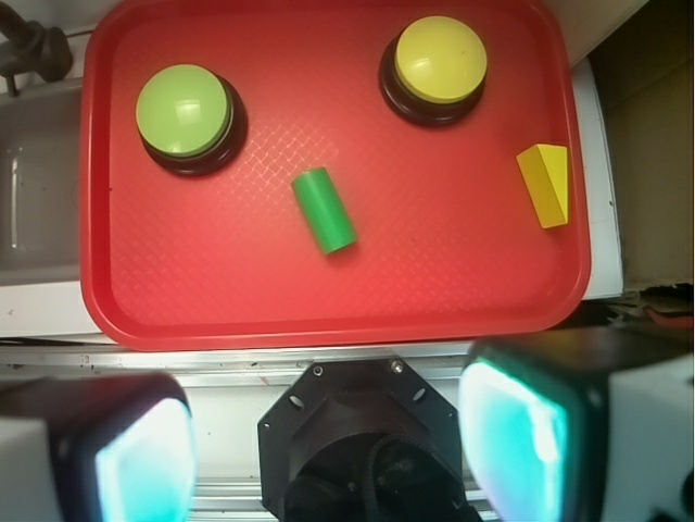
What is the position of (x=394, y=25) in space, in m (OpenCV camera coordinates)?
(0.056, -0.209, 0.300)

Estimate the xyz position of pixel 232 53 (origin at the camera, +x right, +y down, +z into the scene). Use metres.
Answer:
(-0.083, -0.181, 0.297)

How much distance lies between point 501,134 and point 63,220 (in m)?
0.389

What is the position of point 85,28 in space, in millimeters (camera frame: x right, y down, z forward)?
(-228, -221, 304)

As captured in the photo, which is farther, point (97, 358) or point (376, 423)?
point (97, 358)

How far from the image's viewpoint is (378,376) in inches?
10.79

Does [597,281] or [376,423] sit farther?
[597,281]

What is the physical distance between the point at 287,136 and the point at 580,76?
275 millimetres

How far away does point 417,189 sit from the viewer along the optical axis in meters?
0.294

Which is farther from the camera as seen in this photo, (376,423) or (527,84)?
(527,84)

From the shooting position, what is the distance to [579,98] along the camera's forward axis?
30.6 centimetres

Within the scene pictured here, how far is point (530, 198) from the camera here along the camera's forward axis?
29.6cm

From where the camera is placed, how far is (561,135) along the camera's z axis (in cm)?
29.1

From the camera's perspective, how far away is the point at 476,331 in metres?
0.282

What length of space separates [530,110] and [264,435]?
348 mm

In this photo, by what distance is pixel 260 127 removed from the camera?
29.4 centimetres

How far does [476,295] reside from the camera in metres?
0.291

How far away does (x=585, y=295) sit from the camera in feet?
0.976

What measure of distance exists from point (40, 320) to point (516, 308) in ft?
1.333

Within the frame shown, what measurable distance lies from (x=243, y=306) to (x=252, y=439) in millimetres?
109

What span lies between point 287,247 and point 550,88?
26.6cm
